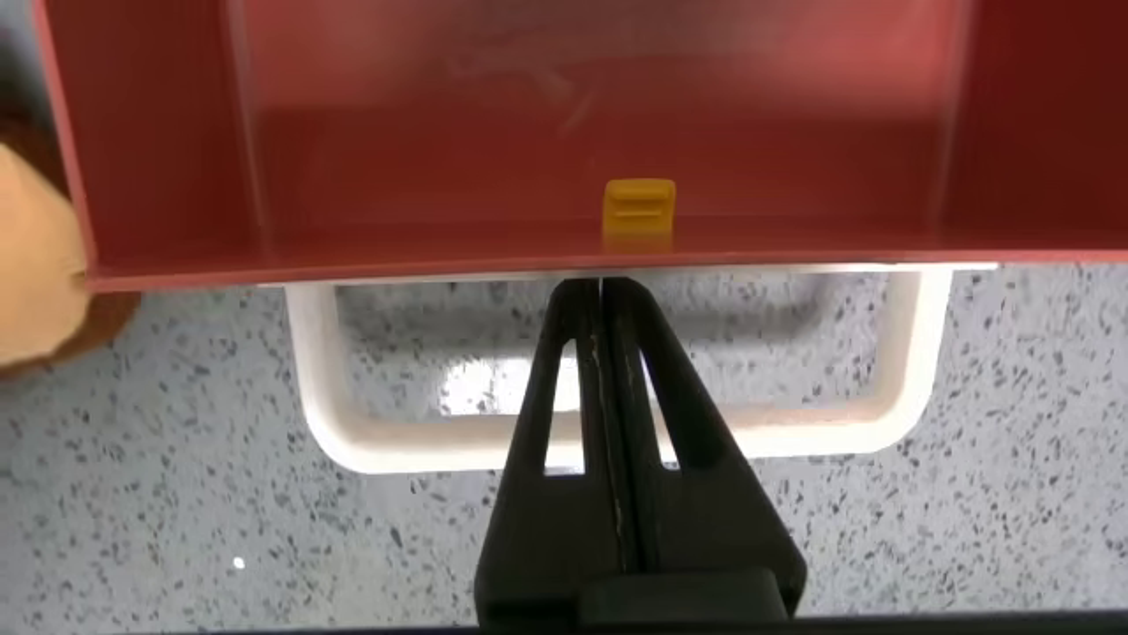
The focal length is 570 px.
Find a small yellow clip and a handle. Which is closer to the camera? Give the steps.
Small yellow clip: at (637, 196), depth: about 12.9 cm
Handle: at (378, 447), depth: about 16.9 cm
Comparison: 12.9 < 16.9
Closer: small yellow clip
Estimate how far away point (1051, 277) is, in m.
0.179
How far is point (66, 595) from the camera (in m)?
0.185
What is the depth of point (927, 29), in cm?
15.0
